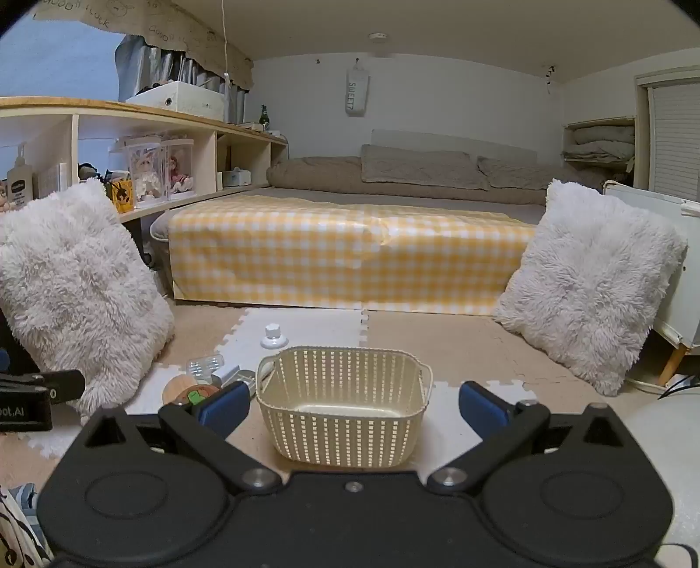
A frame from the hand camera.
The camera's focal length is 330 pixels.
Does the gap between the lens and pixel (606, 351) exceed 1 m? No
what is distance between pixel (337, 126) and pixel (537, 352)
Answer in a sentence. From pixel (337, 126) to pixel (537, 352) it is 1.92 m.
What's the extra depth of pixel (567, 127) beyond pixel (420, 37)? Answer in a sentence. The depth gap between pixel (420, 37) and the farther pixel (567, 127) is 0.31 m.
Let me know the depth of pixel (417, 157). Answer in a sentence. The distance between the lens and pixel (417, 157) is 1.84 m.
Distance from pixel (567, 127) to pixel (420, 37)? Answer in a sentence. The direct distance between pixel (420, 37) and pixel (567, 127) works out to 1.24 m.
